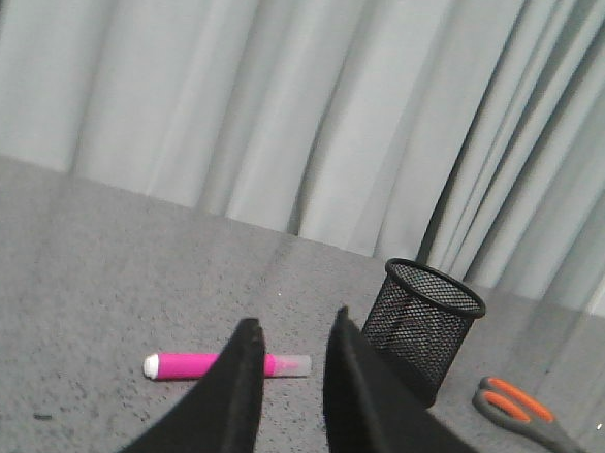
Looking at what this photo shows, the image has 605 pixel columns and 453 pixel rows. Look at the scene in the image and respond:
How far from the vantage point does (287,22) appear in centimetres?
64.2

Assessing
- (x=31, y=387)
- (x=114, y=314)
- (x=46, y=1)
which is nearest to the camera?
(x=31, y=387)

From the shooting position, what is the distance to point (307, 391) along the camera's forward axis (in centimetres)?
39.6

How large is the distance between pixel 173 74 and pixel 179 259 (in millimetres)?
243

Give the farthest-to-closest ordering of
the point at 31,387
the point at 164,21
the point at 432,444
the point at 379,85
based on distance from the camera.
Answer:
the point at 379,85 > the point at 164,21 > the point at 31,387 > the point at 432,444

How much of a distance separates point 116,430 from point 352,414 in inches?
9.28

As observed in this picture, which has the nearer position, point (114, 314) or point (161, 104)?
point (114, 314)

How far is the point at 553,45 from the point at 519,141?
5.80 inches

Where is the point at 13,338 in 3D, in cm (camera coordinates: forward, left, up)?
(32.2, 18.0, -7.0)

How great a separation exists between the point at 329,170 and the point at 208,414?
663 mm

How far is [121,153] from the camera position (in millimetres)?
650

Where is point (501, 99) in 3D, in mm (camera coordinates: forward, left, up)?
(762, -297, 190)

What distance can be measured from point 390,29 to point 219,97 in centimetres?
24.6

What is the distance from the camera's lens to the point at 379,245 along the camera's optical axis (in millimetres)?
834

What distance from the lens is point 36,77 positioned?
1.877ft

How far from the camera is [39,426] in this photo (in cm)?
27.0

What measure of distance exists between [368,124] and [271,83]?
147mm

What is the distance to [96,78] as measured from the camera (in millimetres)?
606

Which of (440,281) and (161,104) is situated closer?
(440,281)

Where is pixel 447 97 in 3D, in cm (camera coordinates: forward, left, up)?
(76.3, -21.8, 19.4)

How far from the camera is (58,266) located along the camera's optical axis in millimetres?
419

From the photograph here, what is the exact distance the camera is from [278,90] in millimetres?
655

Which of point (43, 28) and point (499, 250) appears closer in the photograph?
point (43, 28)
